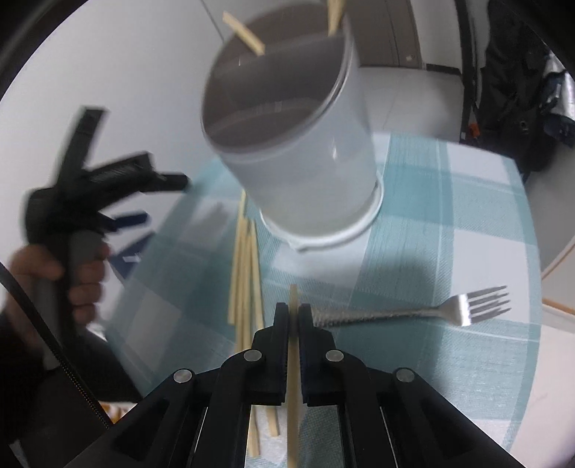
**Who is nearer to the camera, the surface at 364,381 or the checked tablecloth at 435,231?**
The surface at 364,381.

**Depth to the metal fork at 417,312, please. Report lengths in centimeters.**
Around 12.7cm.

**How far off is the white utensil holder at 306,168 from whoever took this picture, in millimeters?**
Around 118mm.

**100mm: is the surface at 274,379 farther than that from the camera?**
No.

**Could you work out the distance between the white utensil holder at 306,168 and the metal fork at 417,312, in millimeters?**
Around 115mm.

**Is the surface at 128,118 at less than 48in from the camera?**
Yes.

